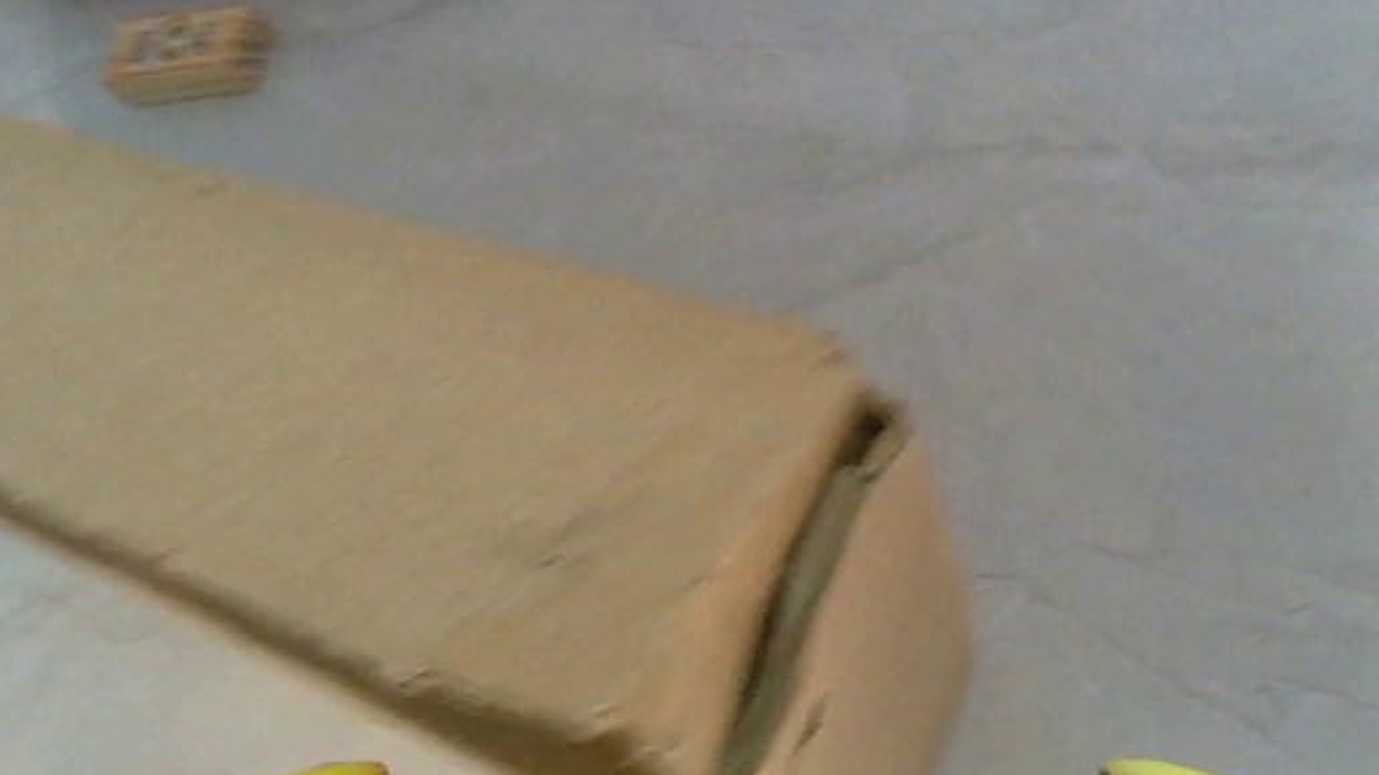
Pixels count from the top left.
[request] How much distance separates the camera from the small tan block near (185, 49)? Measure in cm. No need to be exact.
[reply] 38 cm
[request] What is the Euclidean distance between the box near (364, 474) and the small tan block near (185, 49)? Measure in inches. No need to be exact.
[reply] 14 in
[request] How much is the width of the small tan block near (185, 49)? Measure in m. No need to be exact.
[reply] 0.03 m
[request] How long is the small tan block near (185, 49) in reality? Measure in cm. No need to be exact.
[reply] 6 cm
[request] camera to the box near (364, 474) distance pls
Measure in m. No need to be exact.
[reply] 0.11 m
